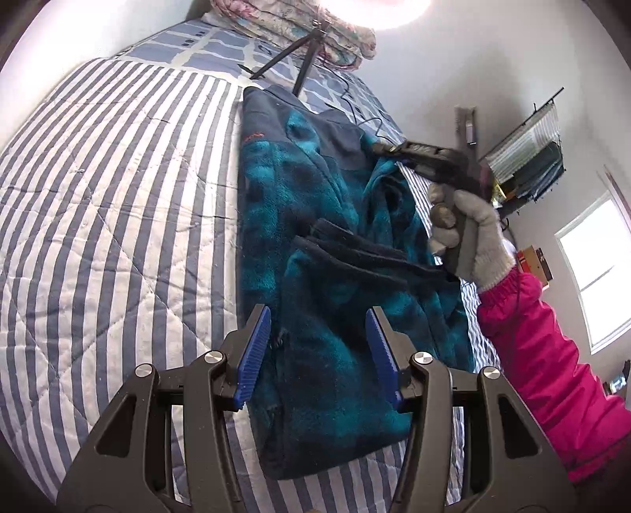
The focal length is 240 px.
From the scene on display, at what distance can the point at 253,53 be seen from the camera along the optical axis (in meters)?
0.497

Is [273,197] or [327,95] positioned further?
[327,95]

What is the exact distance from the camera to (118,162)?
0.160 m

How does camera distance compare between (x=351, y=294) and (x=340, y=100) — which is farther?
(x=340, y=100)

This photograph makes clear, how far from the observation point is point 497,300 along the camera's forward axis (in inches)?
8.00

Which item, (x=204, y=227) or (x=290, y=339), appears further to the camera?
(x=204, y=227)

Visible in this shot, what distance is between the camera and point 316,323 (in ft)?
0.512

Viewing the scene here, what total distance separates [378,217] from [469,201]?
122mm

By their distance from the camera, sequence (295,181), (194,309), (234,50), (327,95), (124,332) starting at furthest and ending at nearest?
(327,95)
(234,50)
(295,181)
(194,309)
(124,332)

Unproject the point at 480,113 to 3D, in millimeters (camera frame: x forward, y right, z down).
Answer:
(1553, 1543, -1261)

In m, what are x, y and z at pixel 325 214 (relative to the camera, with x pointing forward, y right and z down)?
(0.215, 0.010, -0.032)

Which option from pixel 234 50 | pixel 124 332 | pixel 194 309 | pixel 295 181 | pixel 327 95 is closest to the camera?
pixel 124 332

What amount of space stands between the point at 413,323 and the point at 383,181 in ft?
0.702

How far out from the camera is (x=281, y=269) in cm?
17.9

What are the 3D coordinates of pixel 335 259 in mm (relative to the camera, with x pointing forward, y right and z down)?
(170, 15, 7)

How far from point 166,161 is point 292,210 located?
5.67 inches

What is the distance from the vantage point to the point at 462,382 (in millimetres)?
63

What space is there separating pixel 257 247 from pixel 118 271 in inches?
4.48

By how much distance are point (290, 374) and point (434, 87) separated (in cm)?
210.5

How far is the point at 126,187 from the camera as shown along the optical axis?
0.159 m

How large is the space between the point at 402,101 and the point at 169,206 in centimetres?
195.5

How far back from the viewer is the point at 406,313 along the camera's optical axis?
0.190 m

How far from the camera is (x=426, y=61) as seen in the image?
1.205 metres
